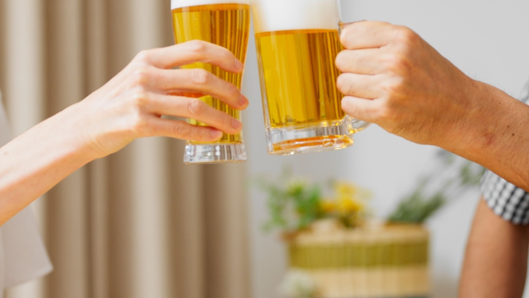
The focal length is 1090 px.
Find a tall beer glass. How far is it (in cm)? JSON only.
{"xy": [220, 28], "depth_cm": 92.2}
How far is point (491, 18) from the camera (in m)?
1.956
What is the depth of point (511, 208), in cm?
131.1
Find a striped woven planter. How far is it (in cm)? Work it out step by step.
Pixel: (364, 275)
Endpoints: (290, 265), (427, 282)
Span in pixels = √((427 - 290)² + (282 - 265)²) = 138 px
Physical span ≈ 23.0 cm
Depth = focal length · physical span / span in pixels = 1090 · 23.0 / 138 = 181.7 cm
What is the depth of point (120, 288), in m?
1.794
